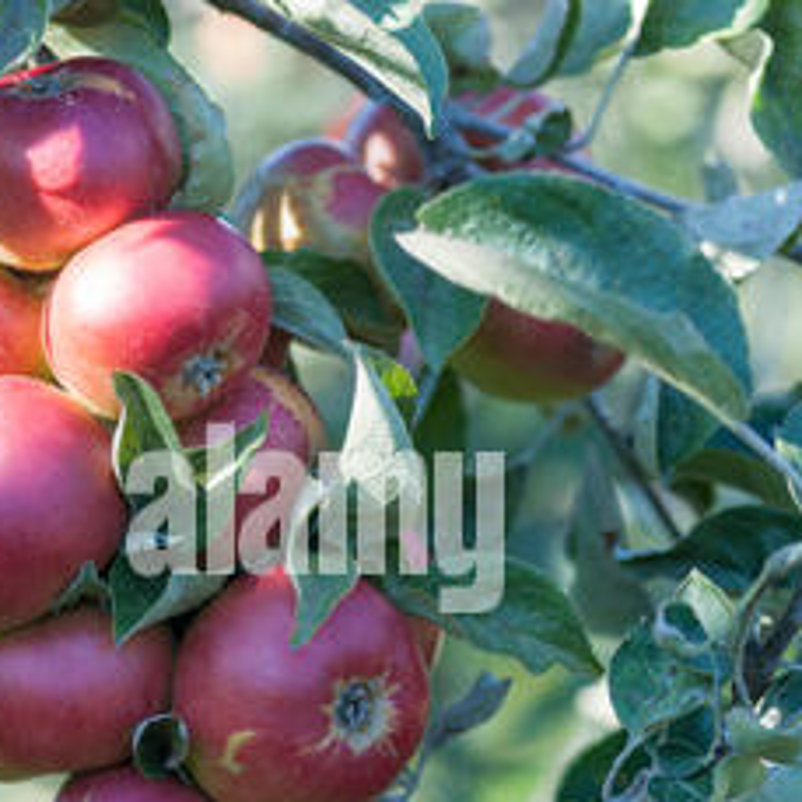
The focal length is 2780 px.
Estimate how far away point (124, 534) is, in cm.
74.0
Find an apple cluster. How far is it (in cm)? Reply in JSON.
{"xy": [54, 513], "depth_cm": 72.0}
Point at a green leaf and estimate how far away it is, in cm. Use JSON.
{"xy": [593, 274], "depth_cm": 68.5}
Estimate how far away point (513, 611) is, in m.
0.769
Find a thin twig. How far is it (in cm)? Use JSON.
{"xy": [632, 467], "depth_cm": 94.9}
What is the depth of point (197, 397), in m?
0.732
